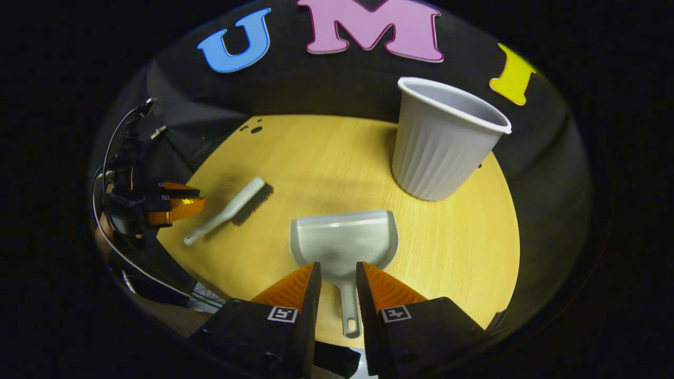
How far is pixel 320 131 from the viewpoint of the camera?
1.707 feet

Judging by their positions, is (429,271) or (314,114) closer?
(429,271)

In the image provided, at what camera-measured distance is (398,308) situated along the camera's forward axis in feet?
0.22

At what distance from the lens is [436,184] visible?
28.2 cm

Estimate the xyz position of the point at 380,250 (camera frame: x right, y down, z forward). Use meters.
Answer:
(0.077, 0.118, 0.283)

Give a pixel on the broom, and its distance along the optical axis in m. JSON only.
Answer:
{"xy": [226, 215], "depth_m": 0.287}

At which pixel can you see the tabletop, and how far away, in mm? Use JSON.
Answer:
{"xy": [463, 252], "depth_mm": 261}

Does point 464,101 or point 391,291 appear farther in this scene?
point 464,101

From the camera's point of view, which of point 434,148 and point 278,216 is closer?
point 434,148

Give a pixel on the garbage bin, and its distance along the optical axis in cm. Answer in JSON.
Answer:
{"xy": [439, 142], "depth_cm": 20.7}

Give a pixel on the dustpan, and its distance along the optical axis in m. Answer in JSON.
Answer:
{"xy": [342, 245], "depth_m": 0.296}

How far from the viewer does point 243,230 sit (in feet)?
1.08

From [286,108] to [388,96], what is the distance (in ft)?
1.29

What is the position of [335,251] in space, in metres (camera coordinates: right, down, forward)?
(-0.004, 0.120, 0.290)

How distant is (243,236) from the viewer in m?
0.32

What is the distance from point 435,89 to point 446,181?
0.797ft

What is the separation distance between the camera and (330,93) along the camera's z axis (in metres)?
0.47

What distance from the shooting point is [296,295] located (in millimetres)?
92

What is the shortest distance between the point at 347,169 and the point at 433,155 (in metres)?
0.22

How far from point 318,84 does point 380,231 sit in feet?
1.73

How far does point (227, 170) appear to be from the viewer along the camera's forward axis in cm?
45.6
